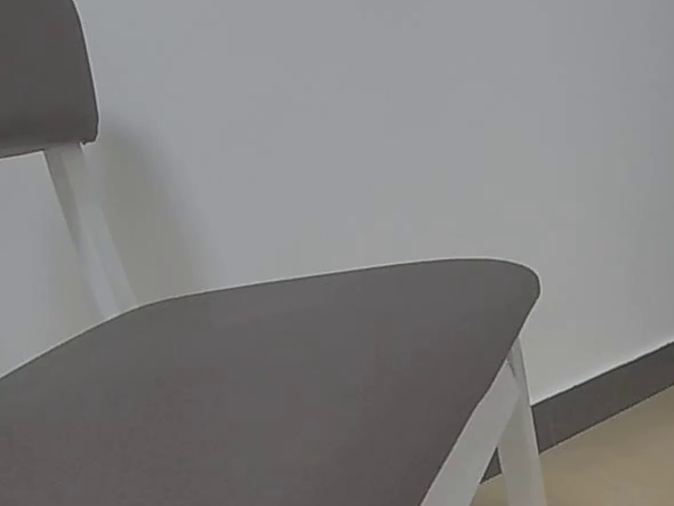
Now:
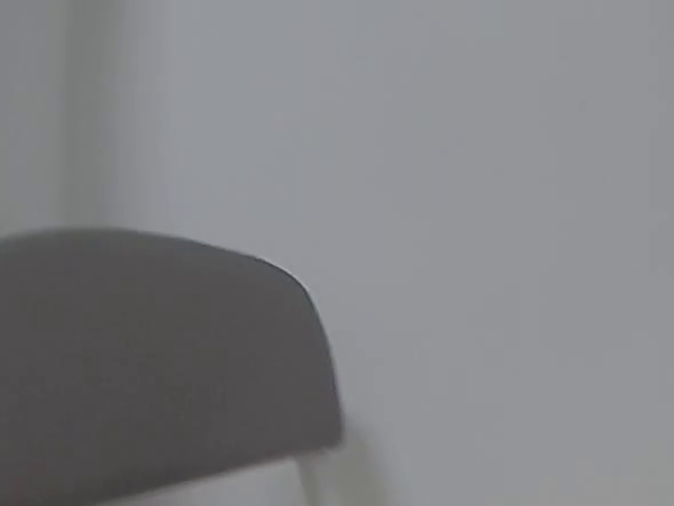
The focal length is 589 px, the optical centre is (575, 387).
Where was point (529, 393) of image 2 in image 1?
[343, 90]
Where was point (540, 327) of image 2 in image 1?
[355, 14]
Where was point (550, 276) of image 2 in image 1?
out of view
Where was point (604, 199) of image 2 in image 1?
out of view
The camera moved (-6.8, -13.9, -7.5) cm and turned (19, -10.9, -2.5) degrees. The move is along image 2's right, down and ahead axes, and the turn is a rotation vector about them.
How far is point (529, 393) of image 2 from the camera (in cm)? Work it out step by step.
In image 1: (343, 90)
Lens distortion: too large to triangulate
Depth ~ 82.8 cm
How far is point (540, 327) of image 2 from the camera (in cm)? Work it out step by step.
In image 1: (355, 14)
Lens distortion: too large to triangulate
Depth ~ 83.1 cm
